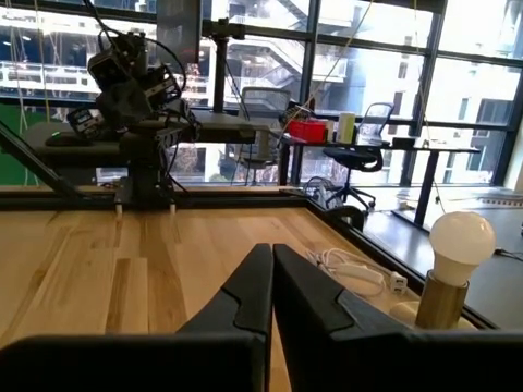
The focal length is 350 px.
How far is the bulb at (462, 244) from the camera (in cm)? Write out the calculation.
Actual span ≈ 7.0 cm
Opposite edges: (459, 211), (466, 280)
Apparent span = √((466 − 459)² + (280 − 211)²) = 69 px
Distance = focal length × actual span / apparent span = 350 × 7.0 / 69 = 35.5 cm
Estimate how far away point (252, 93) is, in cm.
350.2
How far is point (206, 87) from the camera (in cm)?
343.1
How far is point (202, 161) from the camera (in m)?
3.429
